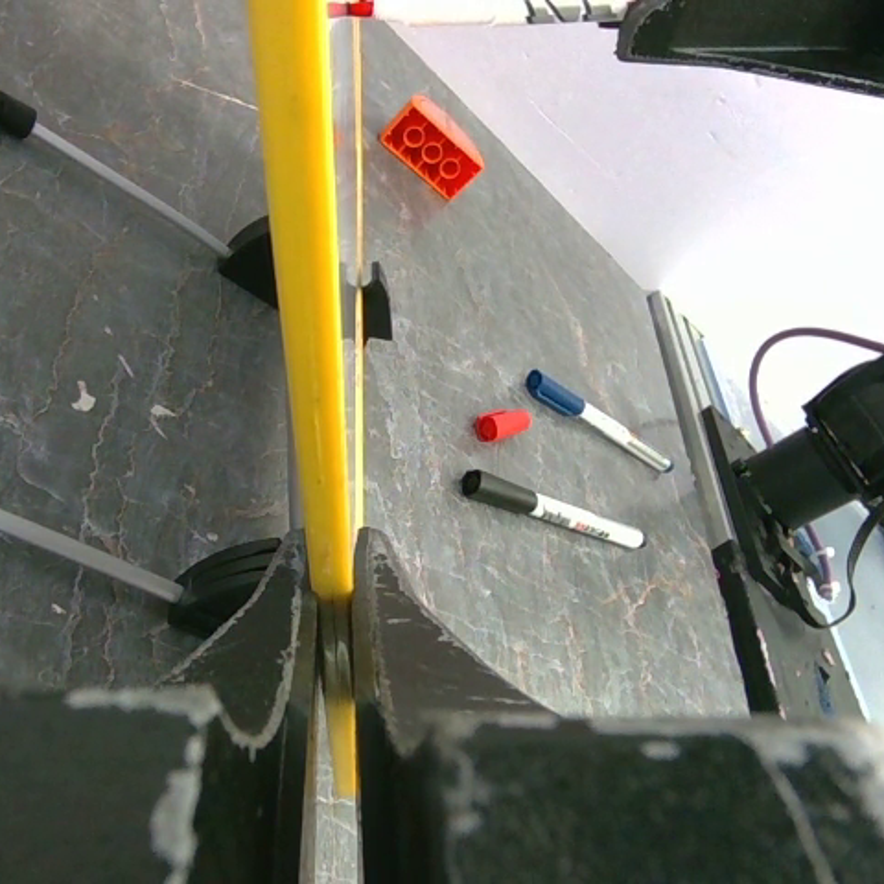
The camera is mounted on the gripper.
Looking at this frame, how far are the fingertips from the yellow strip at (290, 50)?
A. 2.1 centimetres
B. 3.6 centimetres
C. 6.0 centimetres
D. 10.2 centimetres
D

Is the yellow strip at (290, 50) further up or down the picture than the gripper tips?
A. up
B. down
A

